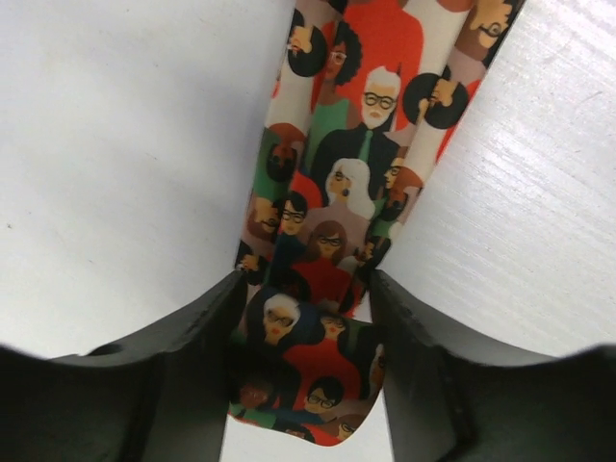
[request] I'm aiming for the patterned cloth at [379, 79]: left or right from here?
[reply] Right
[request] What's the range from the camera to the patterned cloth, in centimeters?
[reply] 10.9 centimeters
